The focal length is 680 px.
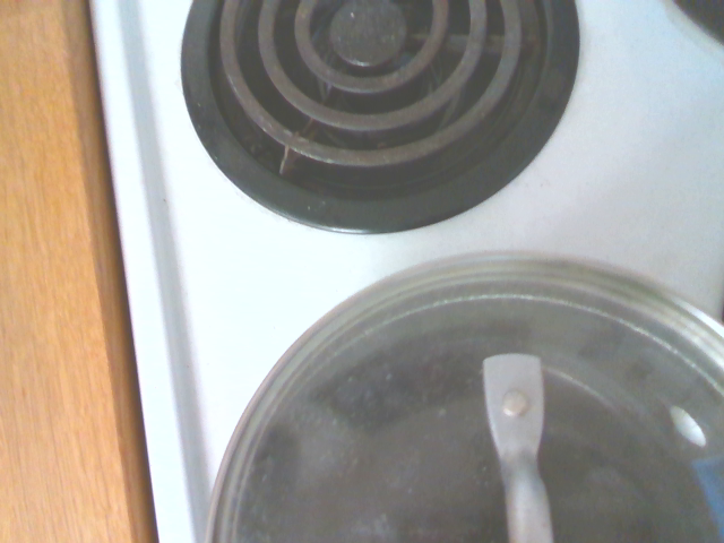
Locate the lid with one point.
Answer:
(372,429)

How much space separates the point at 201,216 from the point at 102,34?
0.107 m

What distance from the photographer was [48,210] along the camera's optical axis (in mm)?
313

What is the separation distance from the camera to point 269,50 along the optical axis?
31.7 cm

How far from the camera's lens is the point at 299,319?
29.8 centimetres

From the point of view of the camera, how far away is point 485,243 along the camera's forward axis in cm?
29.7

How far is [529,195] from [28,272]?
224 millimetres

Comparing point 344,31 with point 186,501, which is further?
point 344,31

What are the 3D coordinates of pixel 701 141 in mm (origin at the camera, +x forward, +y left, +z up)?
(300, -147, 53)

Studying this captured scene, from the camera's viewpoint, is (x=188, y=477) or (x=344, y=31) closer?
(x=188, y=477)

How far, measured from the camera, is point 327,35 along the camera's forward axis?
32.0 cm

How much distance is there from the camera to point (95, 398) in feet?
0.961

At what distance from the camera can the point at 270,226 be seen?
309 mm

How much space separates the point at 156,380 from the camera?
0.972 feet

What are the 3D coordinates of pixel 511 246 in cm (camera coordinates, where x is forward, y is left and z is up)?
(29.7, -6.4, 0.8)

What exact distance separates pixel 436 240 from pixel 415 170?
1.28 inches

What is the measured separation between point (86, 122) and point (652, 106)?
0.257 m
